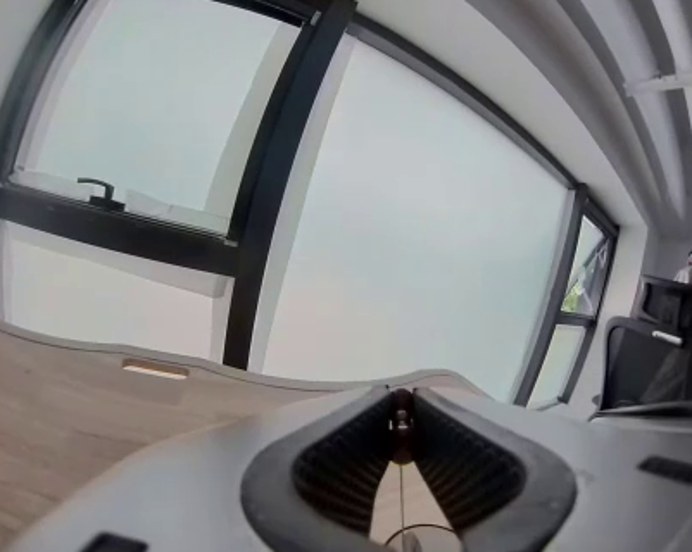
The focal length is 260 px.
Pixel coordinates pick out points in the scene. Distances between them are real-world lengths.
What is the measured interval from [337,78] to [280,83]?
0.227 metres

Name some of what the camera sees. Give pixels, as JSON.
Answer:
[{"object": "spoon", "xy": [402, 423]}]

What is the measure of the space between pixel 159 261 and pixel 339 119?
0.694 m

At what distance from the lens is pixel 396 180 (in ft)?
2.939

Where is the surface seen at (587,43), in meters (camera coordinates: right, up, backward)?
(0.883, 0.907, -0.506)

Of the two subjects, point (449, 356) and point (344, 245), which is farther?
point (449, 356)

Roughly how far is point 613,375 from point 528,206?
3.061ft

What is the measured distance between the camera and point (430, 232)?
38.82 inches

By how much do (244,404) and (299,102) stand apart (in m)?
0.726

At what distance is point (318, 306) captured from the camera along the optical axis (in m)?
0.910

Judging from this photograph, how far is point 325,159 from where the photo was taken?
81.1cm

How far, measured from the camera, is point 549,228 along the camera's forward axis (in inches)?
49.01

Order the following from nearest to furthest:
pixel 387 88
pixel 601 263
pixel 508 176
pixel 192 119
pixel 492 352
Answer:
1. pixel 192 119
2. pixel 387 88
3. pixel 508 176
4. pixel 492 352
5. pixel 601 263

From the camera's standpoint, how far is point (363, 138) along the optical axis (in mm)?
829

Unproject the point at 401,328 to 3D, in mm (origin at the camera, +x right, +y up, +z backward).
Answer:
(220, -217, -1037)

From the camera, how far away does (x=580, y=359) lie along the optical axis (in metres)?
1.661

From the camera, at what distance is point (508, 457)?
4.9cm

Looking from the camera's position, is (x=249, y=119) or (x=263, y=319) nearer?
(x=249, y=119)
